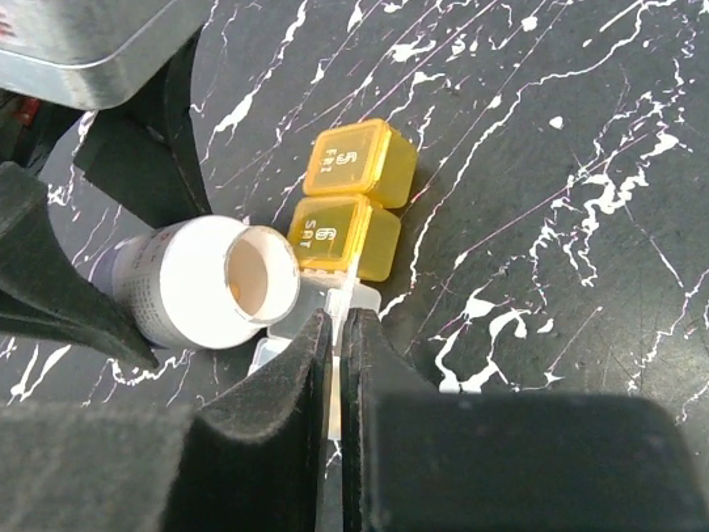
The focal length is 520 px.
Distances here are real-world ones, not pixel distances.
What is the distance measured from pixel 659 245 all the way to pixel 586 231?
2.2cm

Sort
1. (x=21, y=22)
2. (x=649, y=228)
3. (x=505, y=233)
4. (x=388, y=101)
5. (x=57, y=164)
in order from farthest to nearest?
(x=57, y=164) → (x=388, y=101) → (x=505, y=233) → (x=649, y=228) → (x=21, y=22)

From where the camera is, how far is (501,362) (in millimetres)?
170

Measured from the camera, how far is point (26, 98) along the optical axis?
5.24 inches

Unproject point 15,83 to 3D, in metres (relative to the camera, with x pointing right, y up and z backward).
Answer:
(-0.060, 0.032, -0.092)

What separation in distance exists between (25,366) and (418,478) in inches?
13.53

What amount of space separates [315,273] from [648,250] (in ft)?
0.362

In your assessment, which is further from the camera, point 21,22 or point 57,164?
point 57,164

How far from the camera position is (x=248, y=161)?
0.861ft

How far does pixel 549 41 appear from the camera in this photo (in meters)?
0.196

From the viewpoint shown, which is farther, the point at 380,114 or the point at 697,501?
the point at 380,114

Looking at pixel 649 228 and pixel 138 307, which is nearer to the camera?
pixel 649 228

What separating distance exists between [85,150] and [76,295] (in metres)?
0.075

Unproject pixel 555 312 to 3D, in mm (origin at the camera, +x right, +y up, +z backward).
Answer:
(66, -15, -166)

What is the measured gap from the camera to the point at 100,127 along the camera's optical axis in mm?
194

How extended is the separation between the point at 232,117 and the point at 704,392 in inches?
9.62

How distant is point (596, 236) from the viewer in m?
0.166

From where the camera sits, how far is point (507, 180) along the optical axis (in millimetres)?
188

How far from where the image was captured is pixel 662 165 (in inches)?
6.38

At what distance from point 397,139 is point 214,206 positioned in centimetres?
11.7

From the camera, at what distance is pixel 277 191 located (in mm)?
246

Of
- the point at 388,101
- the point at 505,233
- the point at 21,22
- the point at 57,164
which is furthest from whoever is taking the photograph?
the point at 57,164

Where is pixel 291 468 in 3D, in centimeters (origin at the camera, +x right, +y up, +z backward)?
(-0.8, -2.5, -6.5)
